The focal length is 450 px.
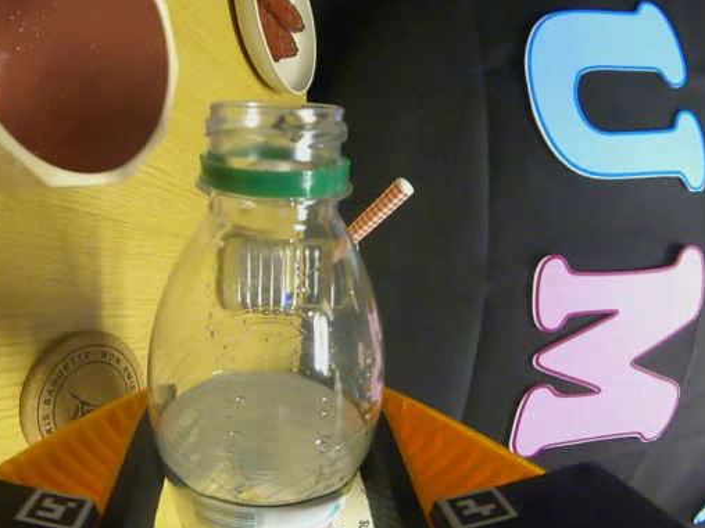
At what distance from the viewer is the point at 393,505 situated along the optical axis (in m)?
0.091

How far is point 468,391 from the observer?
2.040 feet

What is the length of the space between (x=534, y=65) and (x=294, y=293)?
26.02 inches

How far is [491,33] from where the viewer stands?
1.947ft

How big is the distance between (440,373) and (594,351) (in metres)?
0.233

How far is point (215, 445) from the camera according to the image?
0.102m

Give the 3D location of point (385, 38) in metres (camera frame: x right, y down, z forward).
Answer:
(0.065, -0.398, 0.627)

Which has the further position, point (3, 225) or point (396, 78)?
point (396, 78)

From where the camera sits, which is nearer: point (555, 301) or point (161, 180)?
point (161, 180)

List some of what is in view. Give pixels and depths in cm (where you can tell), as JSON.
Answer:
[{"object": "striped straw", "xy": [382, 209]}, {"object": "wooden-handled cup", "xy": [35, 63]}, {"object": "round coaster", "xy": [79, 385], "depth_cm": 19.2}, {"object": "bottle", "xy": [264, 340], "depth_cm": 9.6}]

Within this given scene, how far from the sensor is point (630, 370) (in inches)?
22.89

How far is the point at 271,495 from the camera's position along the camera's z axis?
0.345ft

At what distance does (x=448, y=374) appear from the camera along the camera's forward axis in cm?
62.5

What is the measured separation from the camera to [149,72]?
0.381ft

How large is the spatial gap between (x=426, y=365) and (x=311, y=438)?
553 mm

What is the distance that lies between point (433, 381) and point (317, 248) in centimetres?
58.1

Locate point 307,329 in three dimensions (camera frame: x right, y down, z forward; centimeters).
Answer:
(-0.9, 1.6, 9.8)

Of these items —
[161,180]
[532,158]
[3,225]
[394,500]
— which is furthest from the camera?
[532,158]
